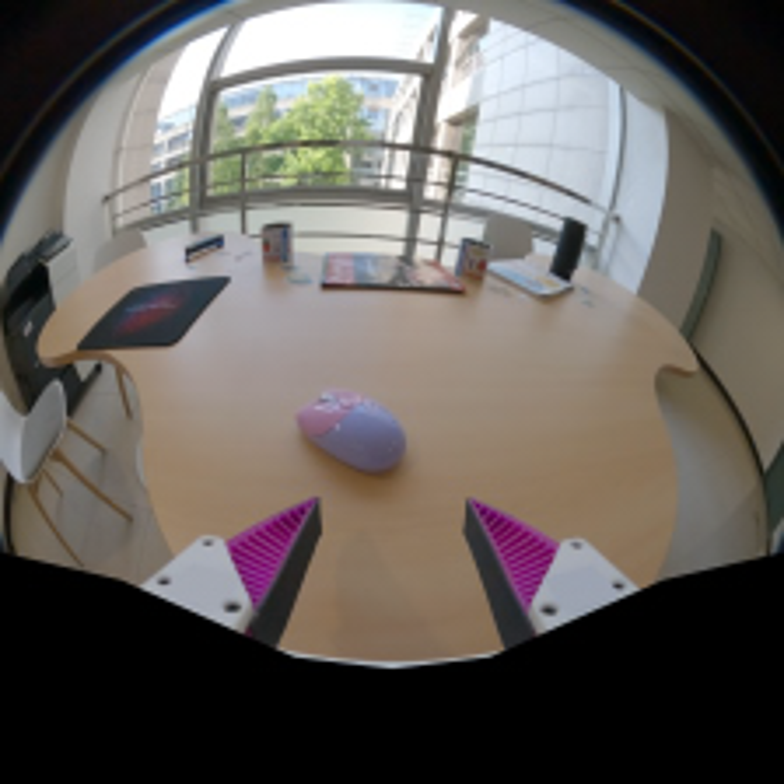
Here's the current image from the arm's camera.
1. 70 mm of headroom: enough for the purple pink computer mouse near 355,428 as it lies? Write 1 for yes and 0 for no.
1
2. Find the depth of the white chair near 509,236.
~1425 mm
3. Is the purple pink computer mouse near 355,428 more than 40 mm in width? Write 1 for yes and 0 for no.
1
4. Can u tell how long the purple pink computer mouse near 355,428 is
~84 mm
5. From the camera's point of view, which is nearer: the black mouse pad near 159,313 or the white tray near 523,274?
The black mouse pad
